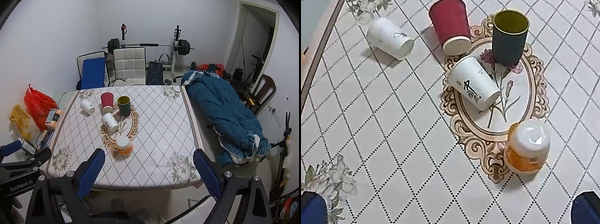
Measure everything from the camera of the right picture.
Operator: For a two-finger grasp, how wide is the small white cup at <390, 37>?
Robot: 6.6 cm.
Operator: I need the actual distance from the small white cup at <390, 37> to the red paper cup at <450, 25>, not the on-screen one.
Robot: 13.1 cm.
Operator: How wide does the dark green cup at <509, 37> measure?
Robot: 6.8 cm.
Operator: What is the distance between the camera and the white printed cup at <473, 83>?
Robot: 56.9 cm.
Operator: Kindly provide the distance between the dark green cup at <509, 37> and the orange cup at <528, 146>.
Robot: 22.6 cm.
